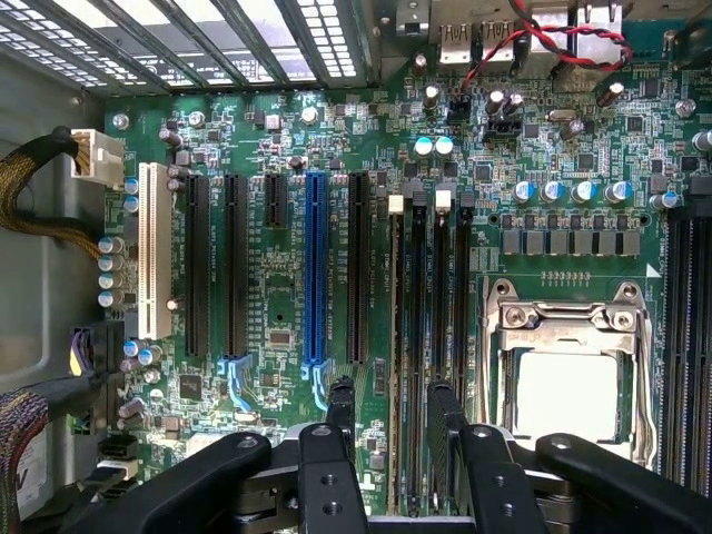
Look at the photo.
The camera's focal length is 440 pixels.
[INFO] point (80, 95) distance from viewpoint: 0.22 meters.
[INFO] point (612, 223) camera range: 0.20 meters.
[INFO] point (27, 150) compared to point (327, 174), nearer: Point (27, 150).
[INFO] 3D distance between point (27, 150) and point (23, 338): 0.08 meters.
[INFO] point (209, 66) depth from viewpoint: 0.20 meters.
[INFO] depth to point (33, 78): 0.20 meters.
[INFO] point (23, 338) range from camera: 0.19 meters.
